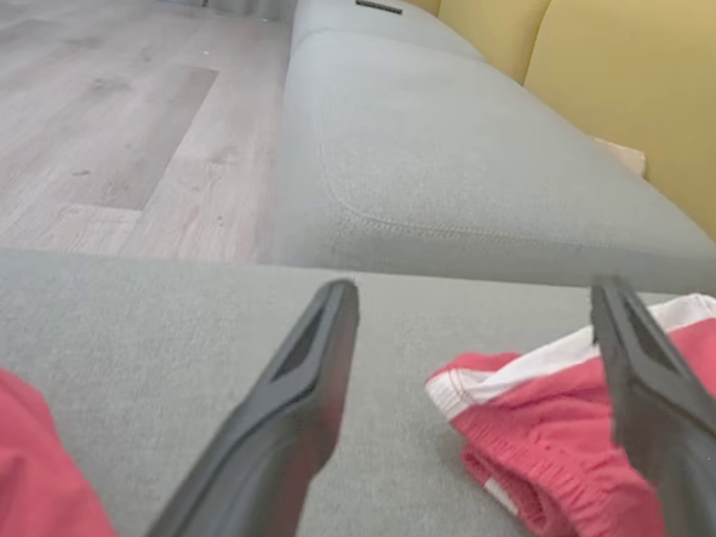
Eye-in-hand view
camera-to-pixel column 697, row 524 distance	0.060 m
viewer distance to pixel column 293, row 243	0.690 m
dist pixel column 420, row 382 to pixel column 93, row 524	0.164 m
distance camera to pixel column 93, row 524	0.211 m
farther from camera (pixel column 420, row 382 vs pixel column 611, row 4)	pixel column 611, row 4
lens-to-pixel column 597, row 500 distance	0.214 m
